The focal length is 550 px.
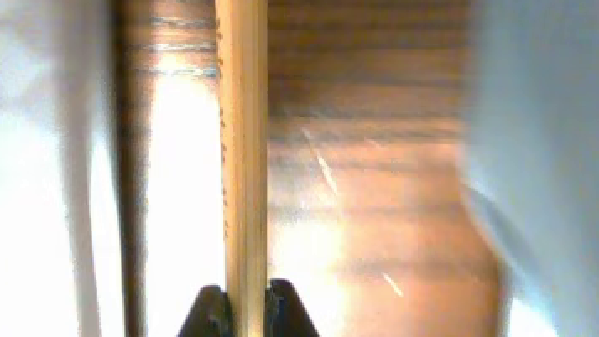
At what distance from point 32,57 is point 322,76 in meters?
0.06

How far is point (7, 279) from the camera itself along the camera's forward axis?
13.1cm

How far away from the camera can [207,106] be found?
0.386ft

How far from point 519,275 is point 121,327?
0.330 ft

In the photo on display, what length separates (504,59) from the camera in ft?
0.39

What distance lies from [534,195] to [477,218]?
0.01m

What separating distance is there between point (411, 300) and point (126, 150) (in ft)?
0.26

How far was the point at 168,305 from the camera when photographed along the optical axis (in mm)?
138

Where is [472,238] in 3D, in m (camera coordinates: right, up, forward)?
(0.041, -0.017, 0.137)

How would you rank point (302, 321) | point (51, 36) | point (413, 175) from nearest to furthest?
point (302, 321) < point (51, 36) < point (413, 175)

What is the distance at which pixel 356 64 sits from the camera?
117 mm

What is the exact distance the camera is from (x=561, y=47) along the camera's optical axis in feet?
0.38

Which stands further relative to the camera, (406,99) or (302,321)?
(406,99)

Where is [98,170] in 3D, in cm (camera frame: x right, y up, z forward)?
(-4.6, 0.0, 12.2)

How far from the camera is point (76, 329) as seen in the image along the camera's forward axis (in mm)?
139

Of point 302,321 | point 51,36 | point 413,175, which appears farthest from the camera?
point 413,175

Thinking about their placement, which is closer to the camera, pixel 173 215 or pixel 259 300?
pixel 259 300

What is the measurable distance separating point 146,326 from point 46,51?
0.07 meters

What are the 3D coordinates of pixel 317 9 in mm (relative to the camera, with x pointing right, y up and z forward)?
(4, 33, 112)

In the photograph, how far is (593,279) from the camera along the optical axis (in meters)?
0.14

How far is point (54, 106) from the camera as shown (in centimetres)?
11.5

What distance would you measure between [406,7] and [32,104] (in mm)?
83
